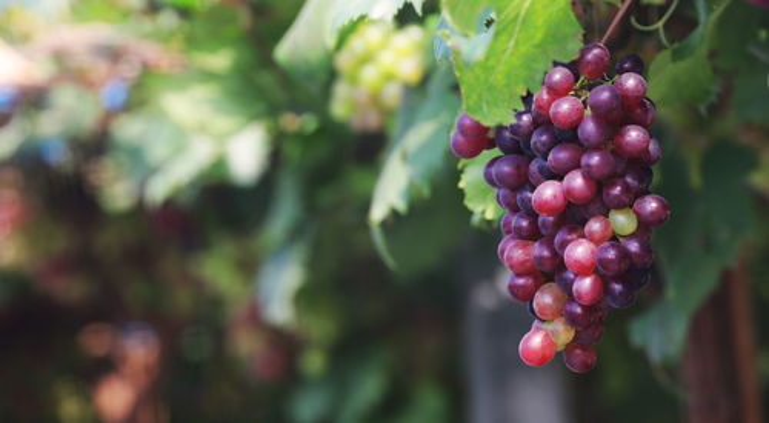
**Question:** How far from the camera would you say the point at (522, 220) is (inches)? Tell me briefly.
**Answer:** 26.1 inches, roughly.

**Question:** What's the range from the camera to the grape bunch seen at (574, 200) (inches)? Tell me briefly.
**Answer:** Approximately 25.0 inches.

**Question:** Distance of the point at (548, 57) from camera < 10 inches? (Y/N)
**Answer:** N

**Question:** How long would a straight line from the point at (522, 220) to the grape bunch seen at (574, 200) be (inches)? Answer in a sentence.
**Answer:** I'd say 1.6 inches.

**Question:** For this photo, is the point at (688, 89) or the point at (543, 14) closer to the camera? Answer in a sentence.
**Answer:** Pretty sure it's the point at (543, 14).

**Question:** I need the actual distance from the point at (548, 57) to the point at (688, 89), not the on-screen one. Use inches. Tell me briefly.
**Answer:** About 6.6 inches, straight-line.

